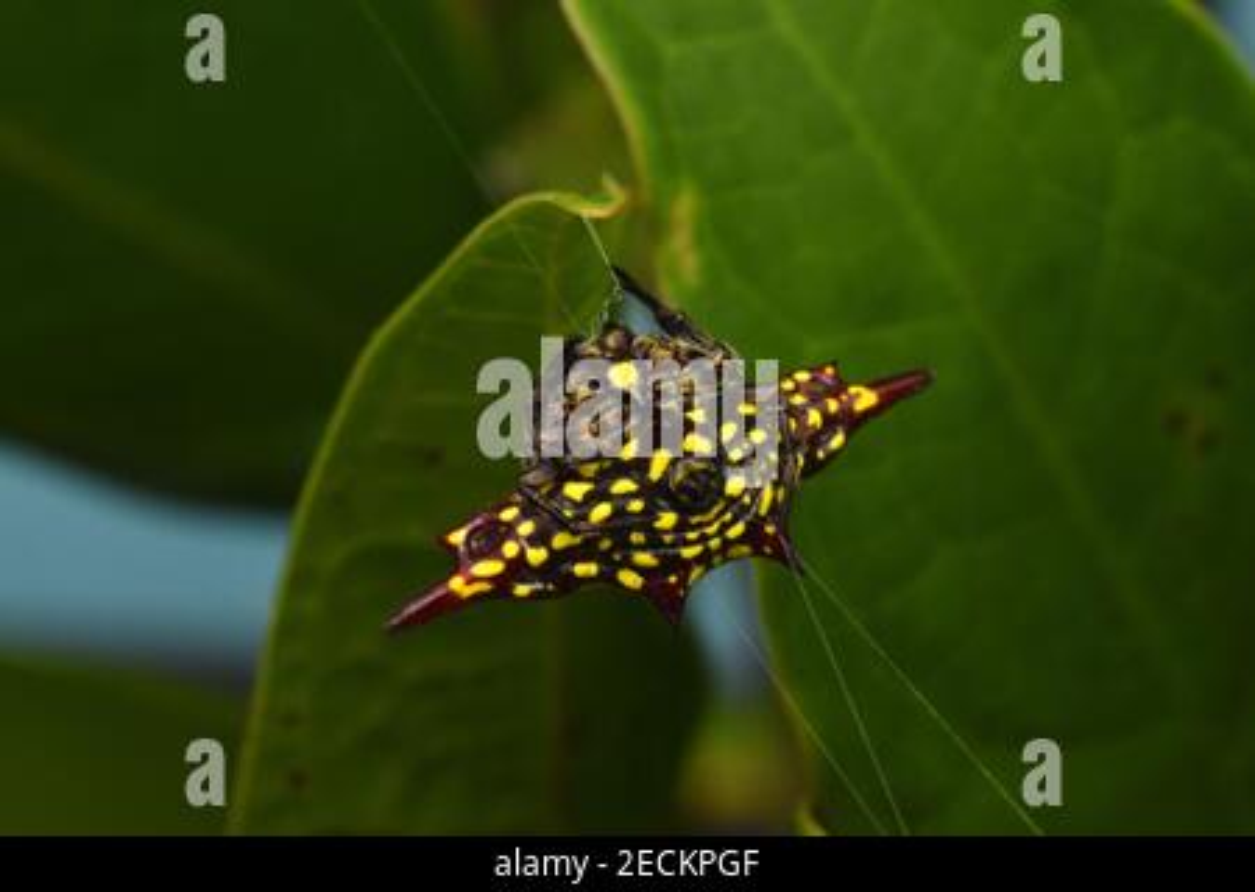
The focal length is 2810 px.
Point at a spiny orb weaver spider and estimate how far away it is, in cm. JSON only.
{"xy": [662, 486], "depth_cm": 6.8}
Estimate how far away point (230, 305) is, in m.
0.093
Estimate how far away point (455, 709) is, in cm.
8.0
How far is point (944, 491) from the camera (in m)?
0.076
